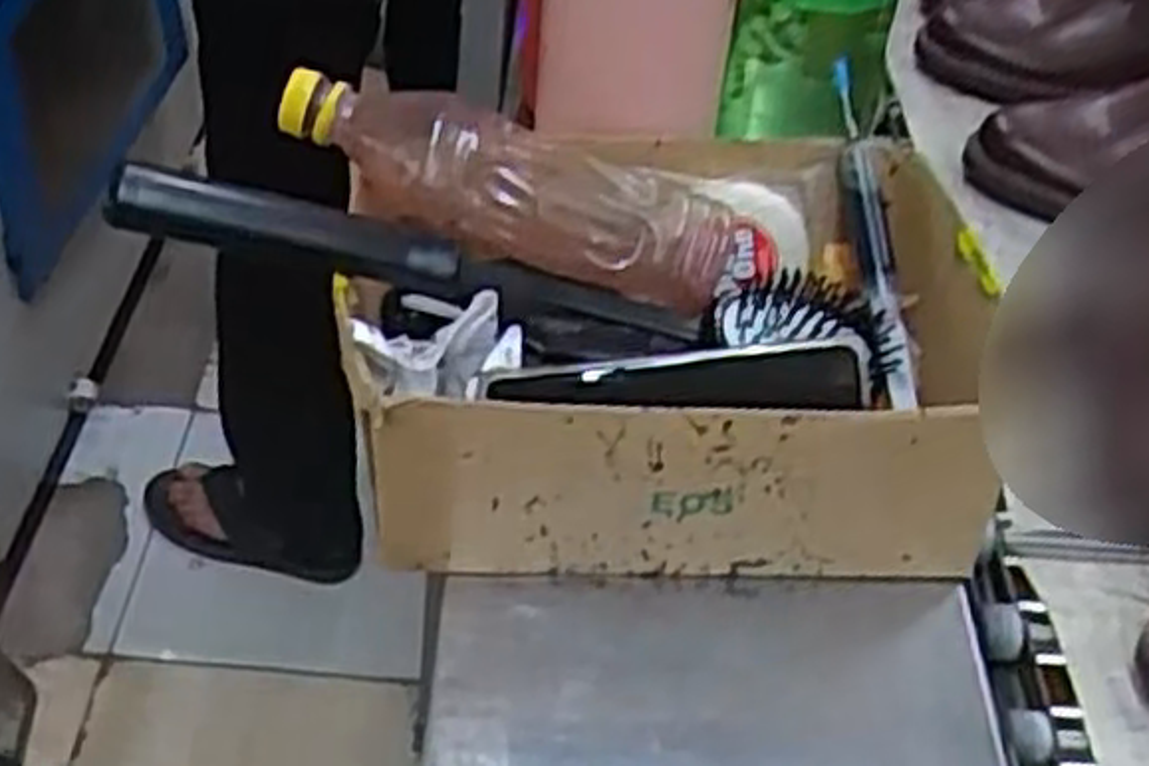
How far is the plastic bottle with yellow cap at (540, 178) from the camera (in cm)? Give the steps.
Opposite edges: (280, 104), (807, 261)
Physical span across the line of sight: about 26.3 cm
Span in the image = sqrt((807 - 280)^2 + (261 - 104)^2) = 550 px
Focal length: about 1380 px
Distance from the camera = focal length * physical span / span in the image = 1380 * 26.3 / 550 = 66.0 cm
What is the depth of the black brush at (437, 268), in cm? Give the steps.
Opposite edges: (107, 218), (911, 358)
Physical span across the line of sight: about 36.6 cm
Span in the image = sqrt((911 - 107)^2 + (358 - 218)^2) = 816 px
Distance from the camera = focal length * physical span / span in the image = 1380 * 36.6 / 816 = 61.9 cm
